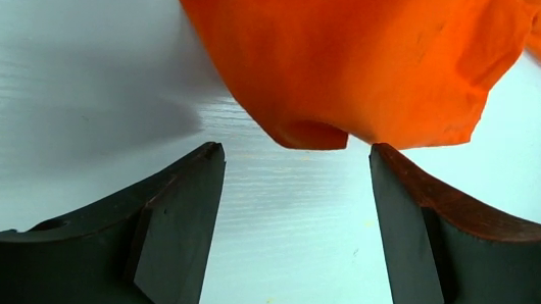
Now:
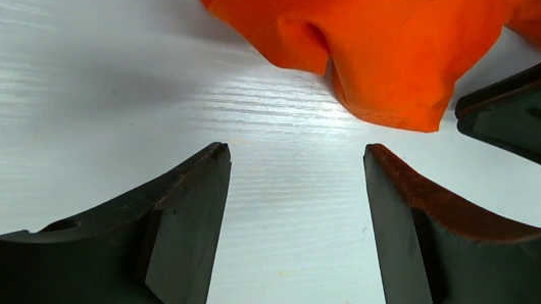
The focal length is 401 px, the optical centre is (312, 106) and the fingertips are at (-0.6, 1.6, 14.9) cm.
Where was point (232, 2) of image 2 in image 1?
[227, 21]
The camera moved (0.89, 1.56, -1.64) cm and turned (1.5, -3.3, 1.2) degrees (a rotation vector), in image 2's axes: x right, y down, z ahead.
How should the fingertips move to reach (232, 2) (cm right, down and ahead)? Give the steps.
Match in image 1: (227, 21)
Lens distortion: small
Without the rotation = (227, 21) rotated by (-1.5, 3.3, -1.2) degrees = (250, 34)
Disparity in y = 34 − 2 = 32 px
Pixels from centre = 34 − 106 = -72 px
Depth = (focal length × move down − pixels from centre × move ahead) / disparity = (401 × 1.56 − (-72) × (-1.64)) / 32 = (625.56 − 118.08) / 32 = 507.48 / 32 = 15.9 cm
Right of the camera = (x − centre x) × depth / focal length = (232 − 312) × 15.9 / 401 = -3.2 cm
Down from the camera = (y − centre y) × depth / focal length = (2 − 106) × 15.9 / 401 = -4.1 cm
From the fingertips = (right, down, depth) − fingertips = (-3.2, -4.1, 15.9) − (-0.6, 1.6, 14.9) = (-2.6, -5.7, 1.0) cm
If I closed now, would that point be between the fingertips? no
